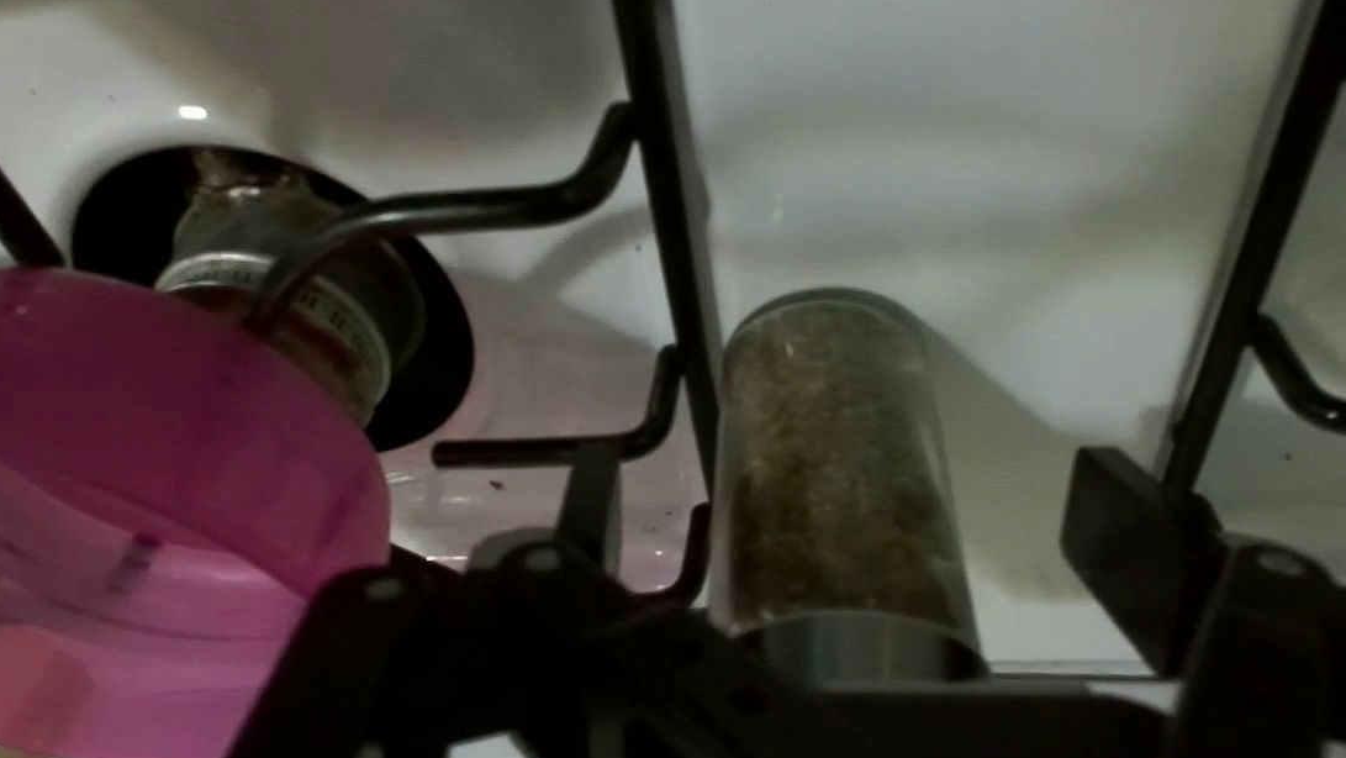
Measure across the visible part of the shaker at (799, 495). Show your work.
Physical size ≈ 4.1 cm
Opposite edges: (714, 510), (947, 471)
Size in the image = √((947 - 714)² + (510 - 471)²) = 236 px
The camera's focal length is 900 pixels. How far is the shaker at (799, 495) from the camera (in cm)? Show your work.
Distance from the camera = focal length · physical size / size in the image = 900 · 4.1 / 236 = 15.6 cm
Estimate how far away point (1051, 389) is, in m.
0.203
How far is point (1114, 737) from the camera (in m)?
0.089
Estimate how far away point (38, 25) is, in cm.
18.4
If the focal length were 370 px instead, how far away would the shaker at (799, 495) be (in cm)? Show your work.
Distance from the camera = focal length · physical size / size in the image = 370 · 4.1 / 236 = 6.4 cm
